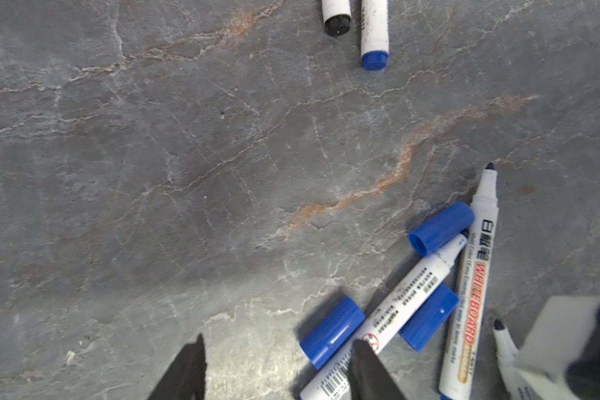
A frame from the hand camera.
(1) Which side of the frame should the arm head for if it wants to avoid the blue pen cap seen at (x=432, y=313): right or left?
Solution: Left
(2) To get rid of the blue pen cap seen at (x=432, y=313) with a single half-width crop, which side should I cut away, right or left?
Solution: Right
